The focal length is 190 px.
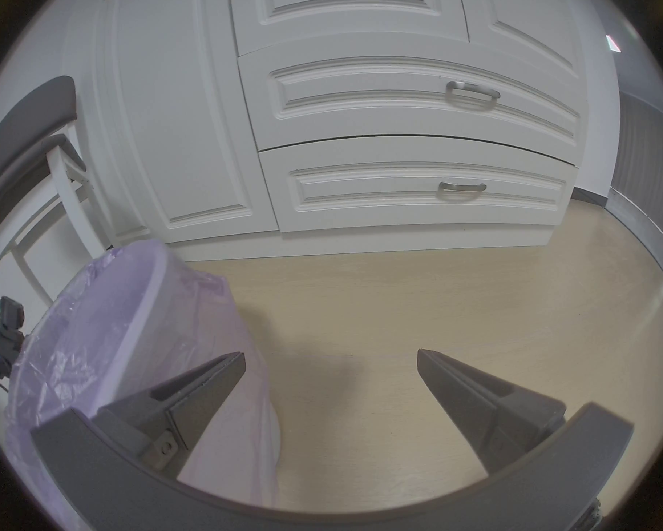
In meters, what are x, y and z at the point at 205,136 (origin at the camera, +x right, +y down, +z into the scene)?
(-0.250, -0.255, 0.282)

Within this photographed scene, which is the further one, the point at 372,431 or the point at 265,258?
the point at 265,258

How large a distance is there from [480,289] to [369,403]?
0.311 meters

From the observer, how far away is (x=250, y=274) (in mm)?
452

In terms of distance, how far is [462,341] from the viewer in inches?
10.18

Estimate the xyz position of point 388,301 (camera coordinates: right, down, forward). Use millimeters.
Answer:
(108, 67, 345)

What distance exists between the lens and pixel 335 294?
1.225ft

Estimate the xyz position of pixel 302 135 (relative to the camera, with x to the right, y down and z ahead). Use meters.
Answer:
(-0.051, -0.228, 0.287)

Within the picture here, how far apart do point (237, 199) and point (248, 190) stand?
0.038m

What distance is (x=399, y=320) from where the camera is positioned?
0.310m

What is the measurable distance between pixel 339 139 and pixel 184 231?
46.8cm

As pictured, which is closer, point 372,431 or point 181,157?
point 372,431

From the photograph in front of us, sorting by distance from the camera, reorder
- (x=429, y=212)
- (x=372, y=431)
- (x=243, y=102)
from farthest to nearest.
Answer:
(x=429, y=212) → (x=243, y=102) → (x=372, y=431)

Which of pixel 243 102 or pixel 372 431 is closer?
pixel 372 431

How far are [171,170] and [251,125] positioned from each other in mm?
235

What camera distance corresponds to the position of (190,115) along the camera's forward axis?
24.9cm

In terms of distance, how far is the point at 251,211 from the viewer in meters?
0.395

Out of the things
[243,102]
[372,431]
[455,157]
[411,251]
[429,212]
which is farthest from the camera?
[411,251]

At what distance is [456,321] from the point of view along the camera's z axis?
0.288m

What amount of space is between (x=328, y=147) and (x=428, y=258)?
1.073 ft

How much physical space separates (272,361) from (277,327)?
6.5cm

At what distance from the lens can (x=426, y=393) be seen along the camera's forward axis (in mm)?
213

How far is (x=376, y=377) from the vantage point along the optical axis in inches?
9.58
